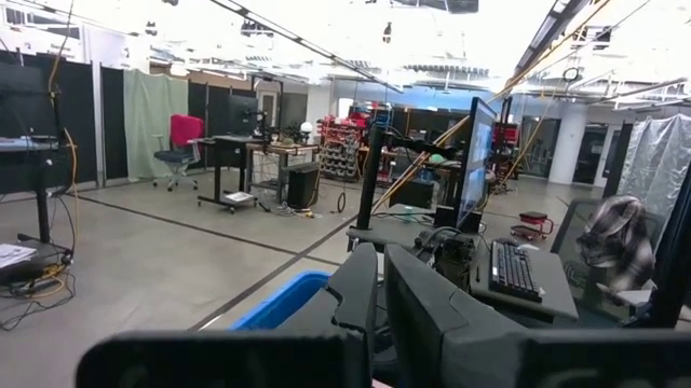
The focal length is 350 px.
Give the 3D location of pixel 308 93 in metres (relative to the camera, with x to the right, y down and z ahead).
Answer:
(-0.646, -1.674, 5.621)

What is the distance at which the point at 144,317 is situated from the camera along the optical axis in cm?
206.0

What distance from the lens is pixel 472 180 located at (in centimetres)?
132.6

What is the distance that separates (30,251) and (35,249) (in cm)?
3.6

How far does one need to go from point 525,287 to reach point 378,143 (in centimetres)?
67.7

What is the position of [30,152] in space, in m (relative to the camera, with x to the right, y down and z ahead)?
(-2.256, -0.318, 2.457)

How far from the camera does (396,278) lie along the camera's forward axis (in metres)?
0.085

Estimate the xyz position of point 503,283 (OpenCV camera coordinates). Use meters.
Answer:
(0.498, 0.279, 1.118)

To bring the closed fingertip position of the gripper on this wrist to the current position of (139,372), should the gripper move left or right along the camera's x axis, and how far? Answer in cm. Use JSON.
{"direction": "left", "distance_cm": 3.2}

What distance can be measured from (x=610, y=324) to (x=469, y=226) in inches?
40.18

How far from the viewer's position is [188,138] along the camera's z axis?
16.378 feet

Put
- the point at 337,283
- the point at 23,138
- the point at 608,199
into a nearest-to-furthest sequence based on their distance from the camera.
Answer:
1. the point at 337,283
2. the point at 608,199
3. the point at 23,138

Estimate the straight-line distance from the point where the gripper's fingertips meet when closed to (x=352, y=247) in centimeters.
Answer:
122.4

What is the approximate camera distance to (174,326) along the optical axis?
2.015 m

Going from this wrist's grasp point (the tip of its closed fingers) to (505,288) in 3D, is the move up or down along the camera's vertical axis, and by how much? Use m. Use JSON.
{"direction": "down", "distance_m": 0.271}

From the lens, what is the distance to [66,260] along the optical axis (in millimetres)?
2495

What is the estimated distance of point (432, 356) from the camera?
0.203 ft

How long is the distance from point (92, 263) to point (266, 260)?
1.261 m

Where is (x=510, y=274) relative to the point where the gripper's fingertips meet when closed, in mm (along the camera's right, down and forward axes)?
(546, 247, 1089)

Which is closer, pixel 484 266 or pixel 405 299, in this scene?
pixel 405 299

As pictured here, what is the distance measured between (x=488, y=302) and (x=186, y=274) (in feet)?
7.261

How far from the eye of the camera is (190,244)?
3.025 m

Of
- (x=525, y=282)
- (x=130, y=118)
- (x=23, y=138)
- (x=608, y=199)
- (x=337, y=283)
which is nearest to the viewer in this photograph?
(x=337, y=283)

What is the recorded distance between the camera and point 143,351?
35 millimetres

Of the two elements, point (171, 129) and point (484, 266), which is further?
point (171, 129)

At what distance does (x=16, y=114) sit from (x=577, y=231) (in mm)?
3738

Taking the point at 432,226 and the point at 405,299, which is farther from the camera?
the point at 432,226
